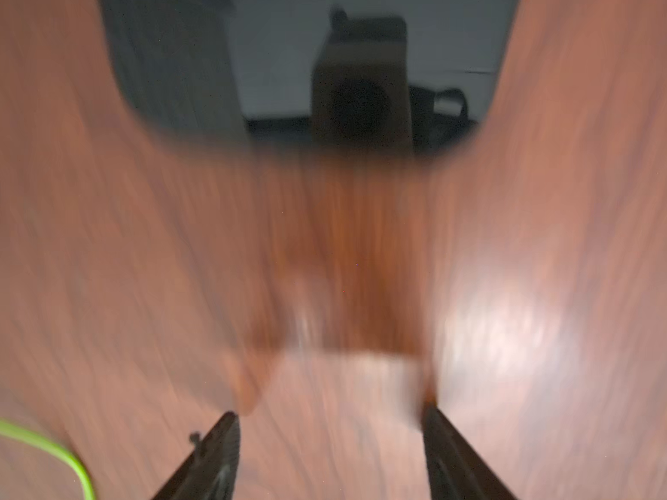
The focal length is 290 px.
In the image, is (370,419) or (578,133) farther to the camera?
(370,419)

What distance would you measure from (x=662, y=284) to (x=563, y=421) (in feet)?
0.16

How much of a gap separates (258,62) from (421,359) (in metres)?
0.09

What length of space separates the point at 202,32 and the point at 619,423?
0.16 meters

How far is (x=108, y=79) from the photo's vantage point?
0.07m

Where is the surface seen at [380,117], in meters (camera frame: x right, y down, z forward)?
(0.010, -0.027, 0.064)

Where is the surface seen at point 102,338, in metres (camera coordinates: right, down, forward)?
(-0.079, 0.028, 0.098)

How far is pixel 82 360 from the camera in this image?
10.3cm

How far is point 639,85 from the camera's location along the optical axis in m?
0.06

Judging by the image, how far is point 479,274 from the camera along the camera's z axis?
0.08 m

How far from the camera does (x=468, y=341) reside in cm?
8.5

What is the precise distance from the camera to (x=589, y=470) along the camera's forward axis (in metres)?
0.10

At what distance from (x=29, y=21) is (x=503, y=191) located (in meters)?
0.11

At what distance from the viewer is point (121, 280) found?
8.9 cm

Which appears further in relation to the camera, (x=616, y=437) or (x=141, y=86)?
(x=616, y=437)

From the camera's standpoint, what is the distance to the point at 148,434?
0.12 meters

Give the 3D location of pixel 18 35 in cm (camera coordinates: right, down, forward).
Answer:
(-7.0, -4.5, 6.5)

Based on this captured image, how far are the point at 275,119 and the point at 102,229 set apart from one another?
5.9 cm

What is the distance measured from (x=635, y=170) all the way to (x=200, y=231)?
106 mm

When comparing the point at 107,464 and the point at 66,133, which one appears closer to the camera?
the point at 66,133

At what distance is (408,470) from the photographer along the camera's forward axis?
0.11 metres

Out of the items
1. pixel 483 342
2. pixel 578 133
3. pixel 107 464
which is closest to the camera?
pixel 578 133

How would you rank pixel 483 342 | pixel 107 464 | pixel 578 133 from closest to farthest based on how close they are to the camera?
pixel 578 133 → pixel 483 342 → pixel 107 464
